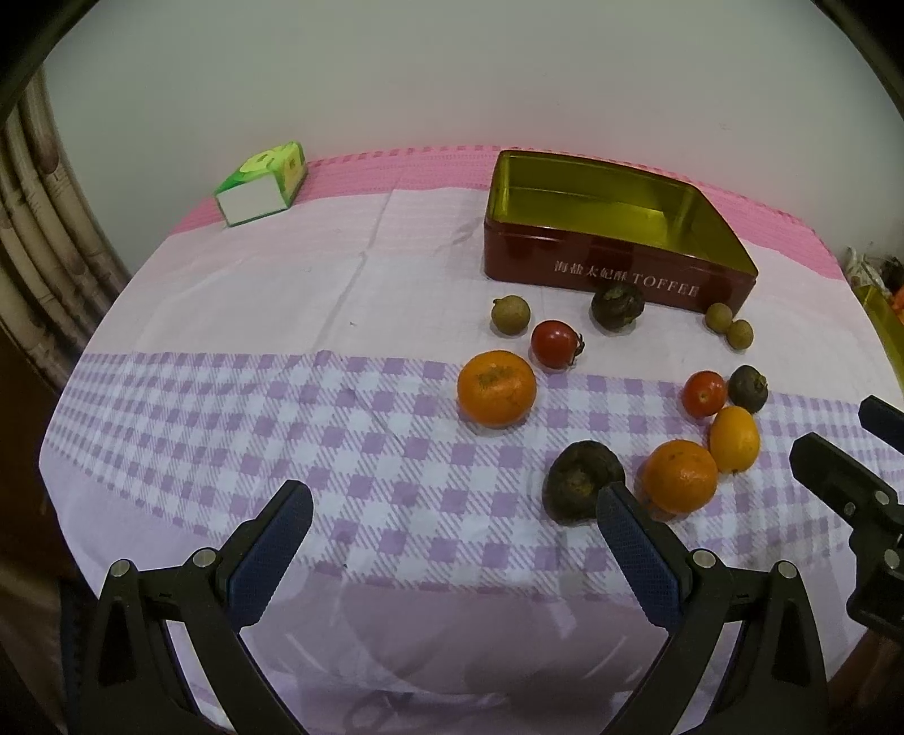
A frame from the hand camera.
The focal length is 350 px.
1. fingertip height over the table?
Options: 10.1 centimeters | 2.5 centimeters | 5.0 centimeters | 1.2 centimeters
5.0 centimeters
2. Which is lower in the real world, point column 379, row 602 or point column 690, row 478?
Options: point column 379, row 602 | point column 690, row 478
point column 379, row 602
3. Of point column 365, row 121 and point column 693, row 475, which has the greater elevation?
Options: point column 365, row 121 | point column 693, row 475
point column 365, row 121
